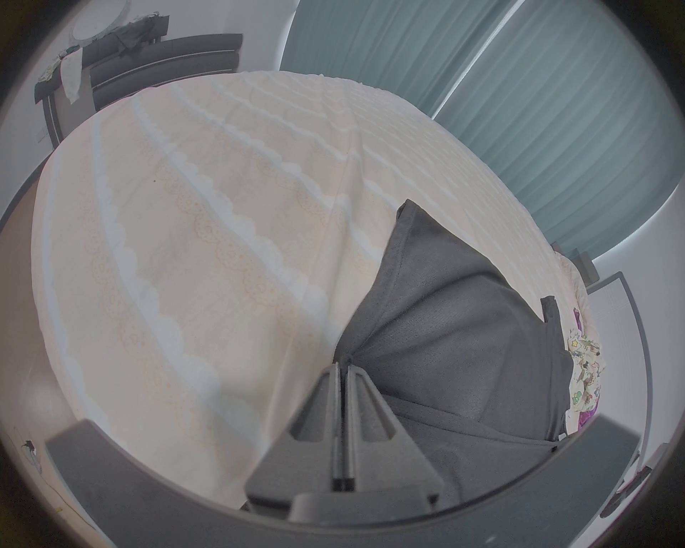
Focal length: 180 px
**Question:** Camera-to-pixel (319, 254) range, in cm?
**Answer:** 13.1

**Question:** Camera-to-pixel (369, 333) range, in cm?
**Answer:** 11.2

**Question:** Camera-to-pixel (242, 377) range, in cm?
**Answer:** 8.3

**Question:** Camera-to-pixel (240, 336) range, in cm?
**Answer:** 9.2

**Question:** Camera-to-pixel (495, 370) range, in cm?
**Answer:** 13.6

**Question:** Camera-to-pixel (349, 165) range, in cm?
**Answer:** 19.0

